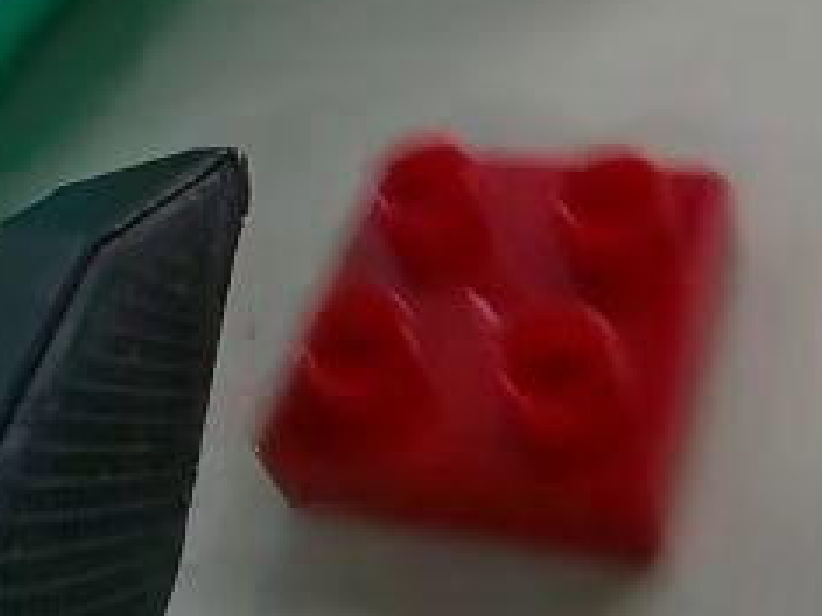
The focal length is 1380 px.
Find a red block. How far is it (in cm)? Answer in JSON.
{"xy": [494, 376], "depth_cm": 10.5}
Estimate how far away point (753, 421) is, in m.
0.111
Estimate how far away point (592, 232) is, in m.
0.111
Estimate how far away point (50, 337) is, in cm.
6.8
